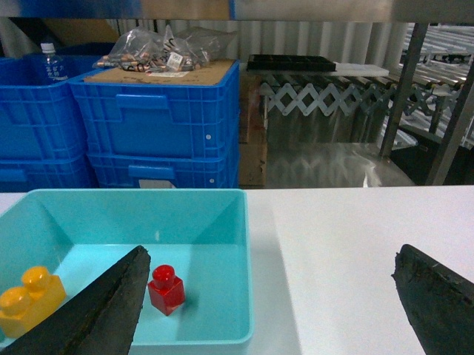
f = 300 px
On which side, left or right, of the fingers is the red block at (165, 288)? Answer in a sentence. Aligning the TCP with the red block at (165, 288) requires a shift to the left.
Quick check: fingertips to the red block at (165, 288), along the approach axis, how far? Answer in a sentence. Only counting the approach direction, the red block at (165, 288) is forward of the fingertip plane by 0.164m.
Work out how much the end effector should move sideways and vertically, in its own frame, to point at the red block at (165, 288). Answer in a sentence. The in-plane displacement from the gripper axis to the red block at (165, 288) amounts to 0.100m to the left and 0.211m down.
